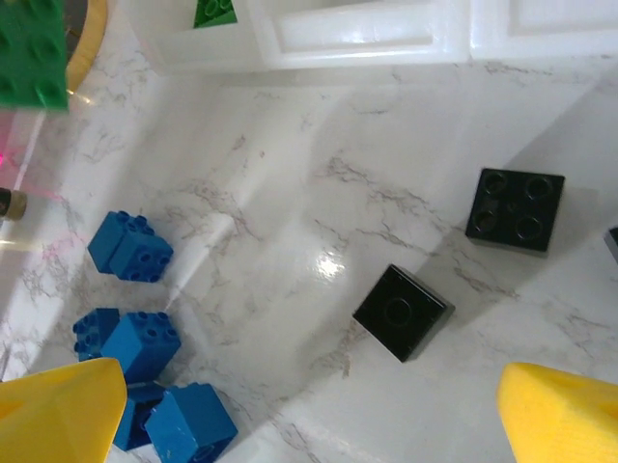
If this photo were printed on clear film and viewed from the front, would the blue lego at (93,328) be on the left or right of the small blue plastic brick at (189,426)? Left
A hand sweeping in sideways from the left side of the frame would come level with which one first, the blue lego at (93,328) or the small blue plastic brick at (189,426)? The blue lego
